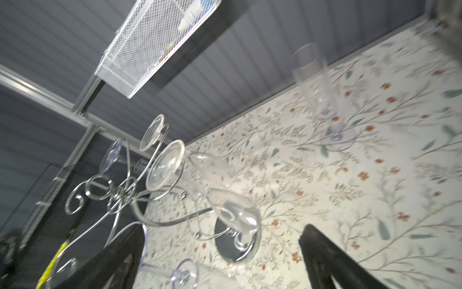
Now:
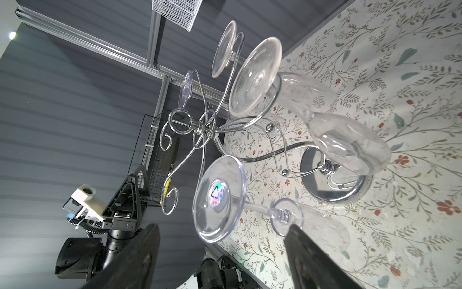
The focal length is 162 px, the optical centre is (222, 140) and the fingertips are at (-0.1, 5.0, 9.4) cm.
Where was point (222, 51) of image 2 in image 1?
[151, 132]
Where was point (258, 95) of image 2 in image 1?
[166, 177]
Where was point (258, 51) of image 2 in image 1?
[172, 145]
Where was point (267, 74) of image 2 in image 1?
[174, 165]
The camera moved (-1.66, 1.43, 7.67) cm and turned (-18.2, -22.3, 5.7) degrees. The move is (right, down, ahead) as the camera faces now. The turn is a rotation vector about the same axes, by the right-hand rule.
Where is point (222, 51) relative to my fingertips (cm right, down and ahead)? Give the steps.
In image 1: (151, 132)
Lens distortion: small, but non-square pixels can throw off triangulation
Depth ≈ 23.0 cm
Right of the camera ≈ 0.0 cm
Down from the camera ≈ -11.9 cm
Offset = (right, down, depth) - fingertips = (0.0, -11.9, 23.0) - (-0.1, 5.0, 9.4) = (0.1, -16.9, 13.6) cm
If I closed now, would that point be between the fingertips? no
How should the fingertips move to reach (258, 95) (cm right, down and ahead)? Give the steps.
In image 1: (166, 177)
Lens distortion: small, but non-square pixels can throw off triangulation
Depth ≈ 13.3 cm
Right of the camera ≈ 2.9 cm
Down from the camera ≈ -3.5 cm
Offset = (right, down, depth) - fingertips = (2.9, -3.5, 13.3) - (-0.1, 5.0, 9.4) = (3.0, -8.5, 3.9) cm
If I closed now, would that point be between the fingertips? no
